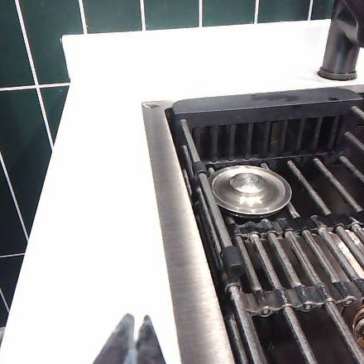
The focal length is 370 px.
The estimated depth of the round metal drain cover seen at (250,189) from the camera is fifteen inches.
Measured point to point, the surface at (349,318) and the surface at (85,50) are seventeen inches apart.
As far as I can tell, the black roll-up rack seen at (299,261) is thirteen inches from the camera.
The camera depth at the surface at (349,318) is eleven inches.
In camera coordinates, the surface at (207,240) has a depth of eleven inches.
Measured from the camera, the surface at (154,141) is fourteen inches away.
